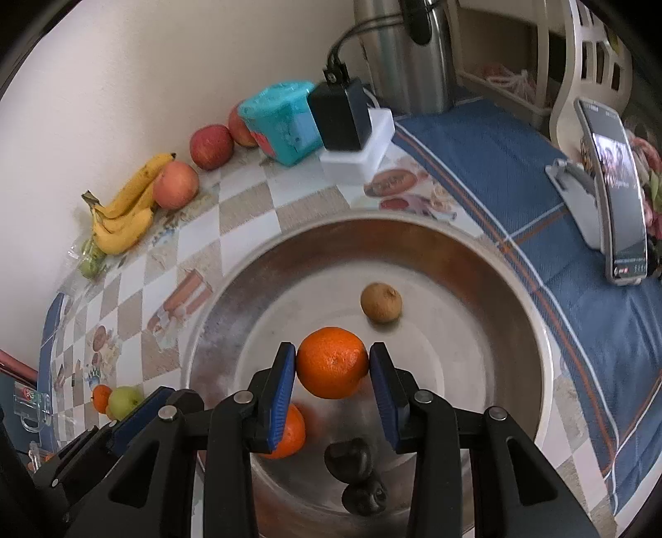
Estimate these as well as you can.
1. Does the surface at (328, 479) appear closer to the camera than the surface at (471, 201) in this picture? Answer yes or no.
yes
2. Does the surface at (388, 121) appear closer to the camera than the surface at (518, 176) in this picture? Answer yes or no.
no
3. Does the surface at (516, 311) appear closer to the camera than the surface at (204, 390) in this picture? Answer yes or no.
yes
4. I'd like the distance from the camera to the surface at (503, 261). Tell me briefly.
It's roughly 6.3 inches from the lens.
